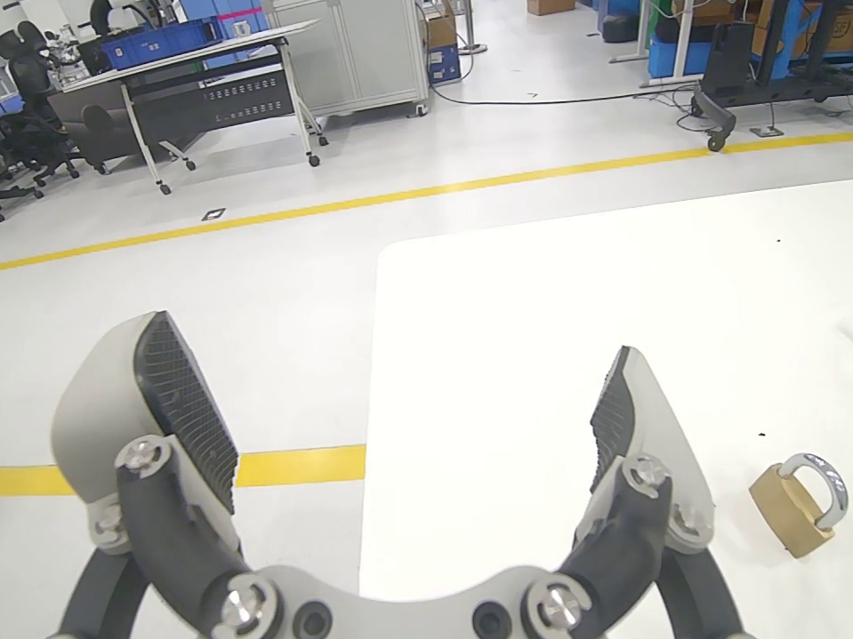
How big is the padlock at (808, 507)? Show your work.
Physical size ≈ 4.6 cm
Edge pixels: (779, 463), (829, 538)
Size in pixels = √((829 - 779)² + (538 - 463)²) = 90 px
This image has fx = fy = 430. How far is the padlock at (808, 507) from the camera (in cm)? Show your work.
Distance = focal length × physical size / size in pixels = 430 × 4.6 / 90 = 22.0 cm
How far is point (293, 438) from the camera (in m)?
1.237
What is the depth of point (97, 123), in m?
3.083
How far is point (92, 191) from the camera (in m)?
3.135
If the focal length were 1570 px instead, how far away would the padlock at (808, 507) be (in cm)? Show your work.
Distance = focal length × physical size / size in pixels = 1570 × 4.6 / 90 = 80.2 cm
